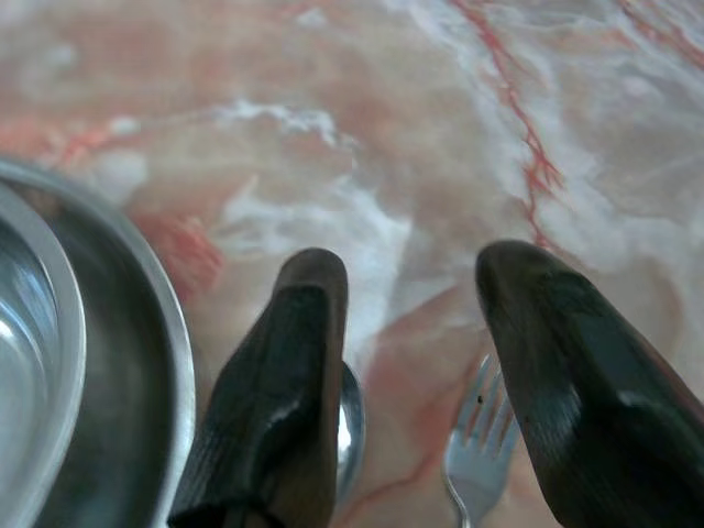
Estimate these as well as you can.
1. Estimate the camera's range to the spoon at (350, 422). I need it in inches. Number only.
6.2
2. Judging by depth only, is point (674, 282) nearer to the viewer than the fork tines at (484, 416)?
Nope
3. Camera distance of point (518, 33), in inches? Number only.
13.0
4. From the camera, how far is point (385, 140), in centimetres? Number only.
24.6
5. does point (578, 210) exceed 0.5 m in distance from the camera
Nope
